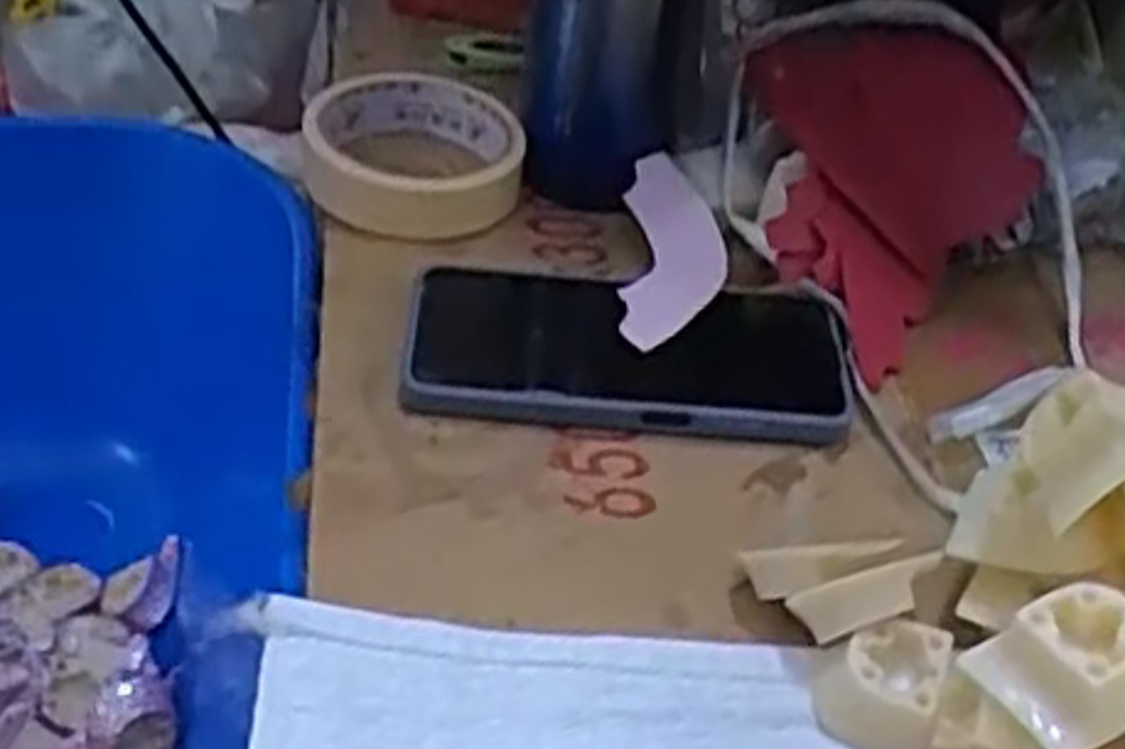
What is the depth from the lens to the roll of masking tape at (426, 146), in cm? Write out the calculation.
Edge pixels: (301, 153), (525, 153)
Real size across the view ~ 9.6 cm
Size in the image = 525 - 301 = 224 px
Focal length ~ 1500 px
Depth = focal length * real size / size in the image = 1500 * 9.6 / 224 = 64.3 cm
